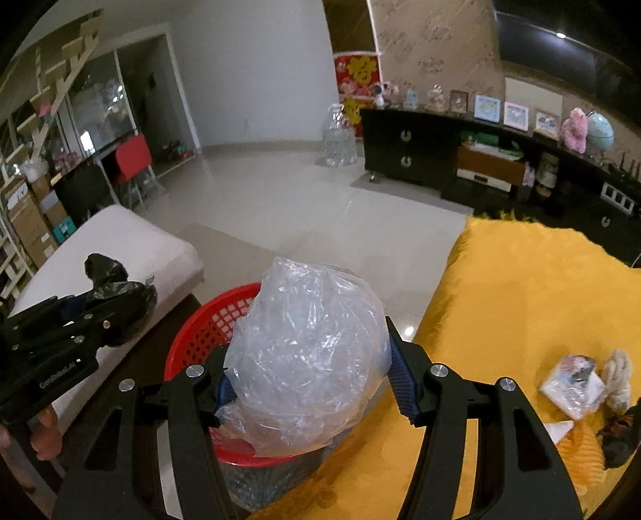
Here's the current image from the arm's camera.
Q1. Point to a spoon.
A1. The camera can't see the spoon from here.

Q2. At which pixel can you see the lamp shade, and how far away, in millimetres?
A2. I don't see the lamp shade anywhere in the frame.

